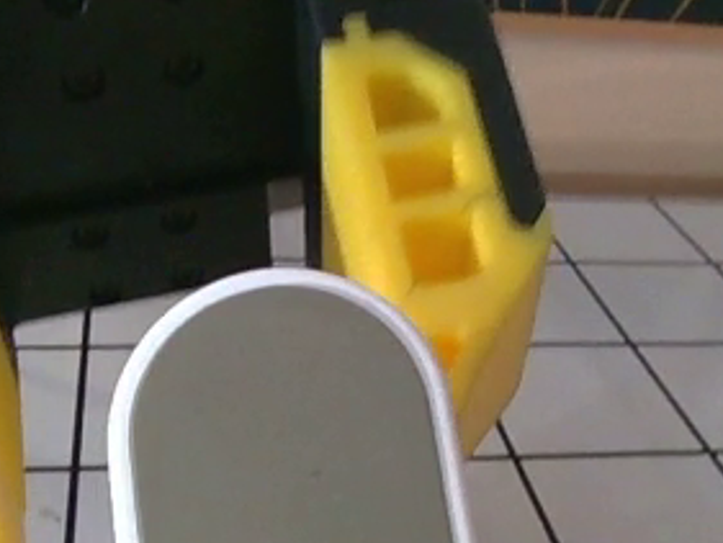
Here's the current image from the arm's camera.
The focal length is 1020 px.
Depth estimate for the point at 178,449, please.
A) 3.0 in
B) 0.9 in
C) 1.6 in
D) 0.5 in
A) 3.0 in
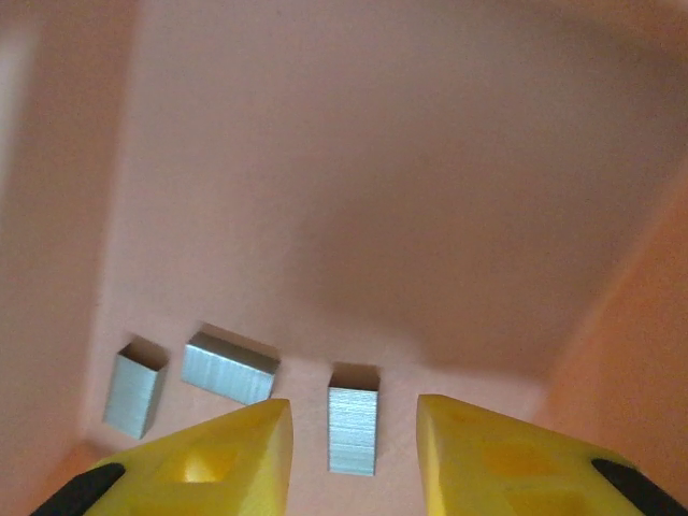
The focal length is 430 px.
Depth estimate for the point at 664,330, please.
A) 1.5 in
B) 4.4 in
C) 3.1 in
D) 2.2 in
C) 3.1 in
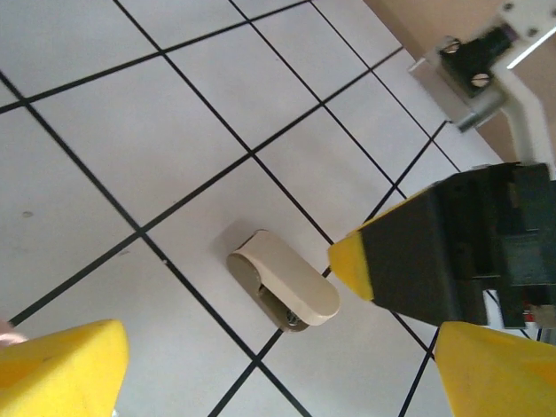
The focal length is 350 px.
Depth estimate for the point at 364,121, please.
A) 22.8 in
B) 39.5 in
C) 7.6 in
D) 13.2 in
D) 13.2 in
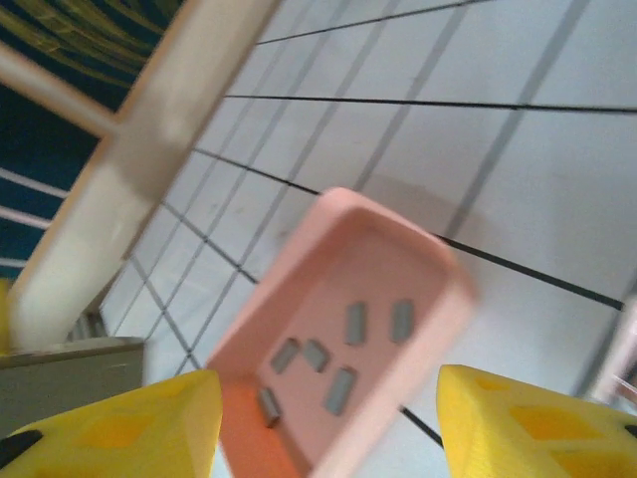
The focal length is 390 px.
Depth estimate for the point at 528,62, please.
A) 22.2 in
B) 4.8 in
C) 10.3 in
C) 10.3 in
